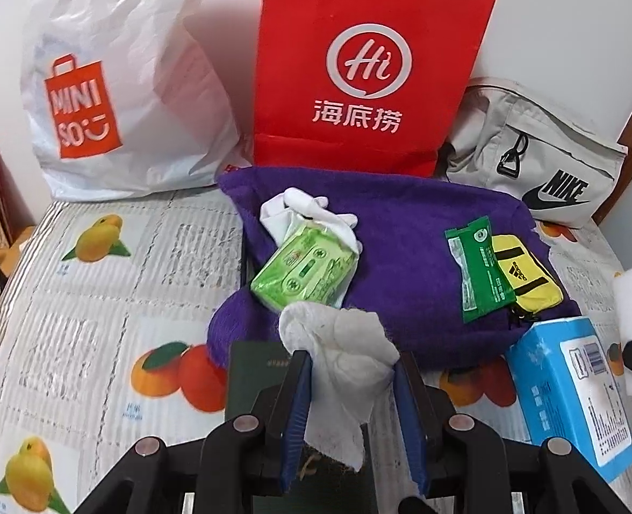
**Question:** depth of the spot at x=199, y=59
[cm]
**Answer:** Maybe 26.7 cm.

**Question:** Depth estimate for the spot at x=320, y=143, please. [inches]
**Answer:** That's 14.4 in.

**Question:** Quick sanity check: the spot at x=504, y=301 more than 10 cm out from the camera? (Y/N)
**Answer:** Y

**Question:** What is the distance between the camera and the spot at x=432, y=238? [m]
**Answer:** It's roughly 0.350 m from the lens.

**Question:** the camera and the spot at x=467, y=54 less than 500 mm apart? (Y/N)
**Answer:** Y

